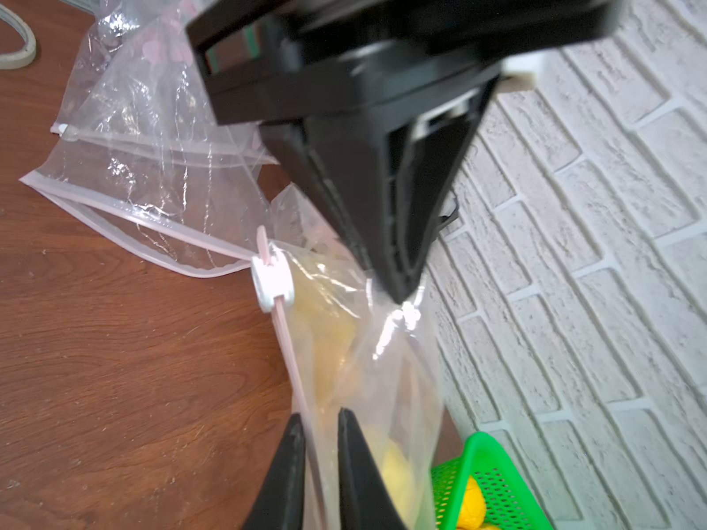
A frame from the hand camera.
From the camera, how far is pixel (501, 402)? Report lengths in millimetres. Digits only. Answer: 542
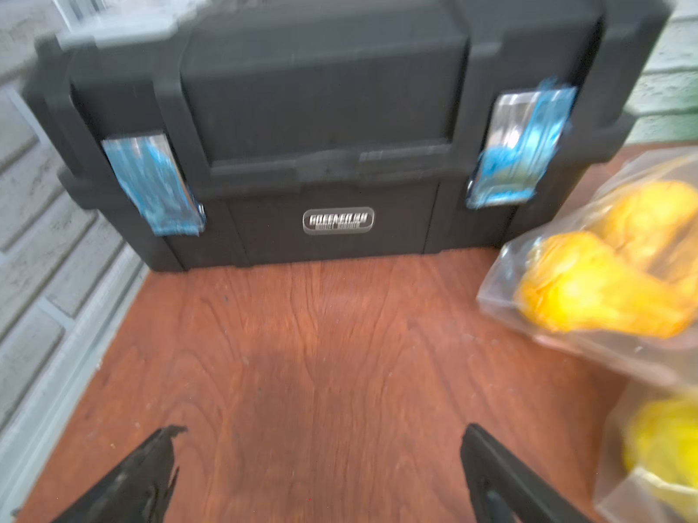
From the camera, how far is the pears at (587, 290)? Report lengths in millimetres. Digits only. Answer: 204
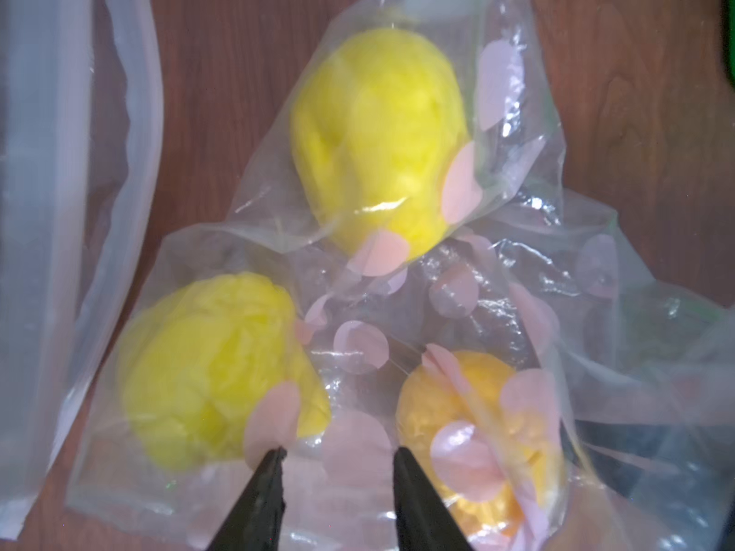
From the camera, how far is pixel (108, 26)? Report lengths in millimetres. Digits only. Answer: 113
